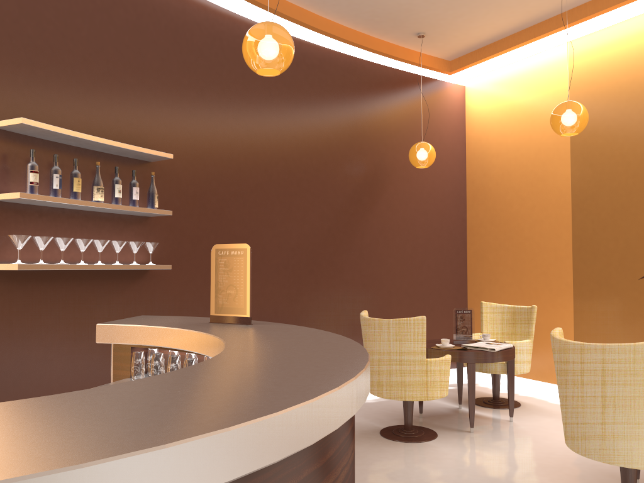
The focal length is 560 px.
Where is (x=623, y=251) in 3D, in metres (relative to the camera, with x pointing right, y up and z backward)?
(3.01, -0.10, -5.56)

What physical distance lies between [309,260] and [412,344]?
1850 mm

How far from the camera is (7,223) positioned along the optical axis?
3468mm

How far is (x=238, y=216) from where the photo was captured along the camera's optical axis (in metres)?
5.25

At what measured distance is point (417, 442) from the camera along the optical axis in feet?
14.5

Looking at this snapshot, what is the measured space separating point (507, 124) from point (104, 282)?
504 centimetres

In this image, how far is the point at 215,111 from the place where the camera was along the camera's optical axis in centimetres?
507

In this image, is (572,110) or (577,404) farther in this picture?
(572,110)

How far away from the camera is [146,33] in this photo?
450cm

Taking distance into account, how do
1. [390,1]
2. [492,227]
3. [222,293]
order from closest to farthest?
[222,293] < [390,1] < [492,227]

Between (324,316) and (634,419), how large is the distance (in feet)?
11.4

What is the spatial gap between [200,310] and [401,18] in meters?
3.64

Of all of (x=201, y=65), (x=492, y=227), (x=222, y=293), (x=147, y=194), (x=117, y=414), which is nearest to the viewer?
(x=117, y=414)

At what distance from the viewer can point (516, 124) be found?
6704 millimetres

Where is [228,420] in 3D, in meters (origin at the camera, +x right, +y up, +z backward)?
(-0.18, -0.34, -1.07)

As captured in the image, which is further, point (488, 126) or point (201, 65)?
point (488, 126)

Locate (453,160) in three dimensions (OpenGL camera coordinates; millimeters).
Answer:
(1704, 1050, -7249)

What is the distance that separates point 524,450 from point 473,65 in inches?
179

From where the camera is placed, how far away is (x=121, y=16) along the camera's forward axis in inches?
170

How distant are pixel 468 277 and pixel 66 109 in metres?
5.22

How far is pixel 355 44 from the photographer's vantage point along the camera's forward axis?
6.17 m

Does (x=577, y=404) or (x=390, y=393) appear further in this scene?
(x=390, y=393)

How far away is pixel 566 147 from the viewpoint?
613 cm
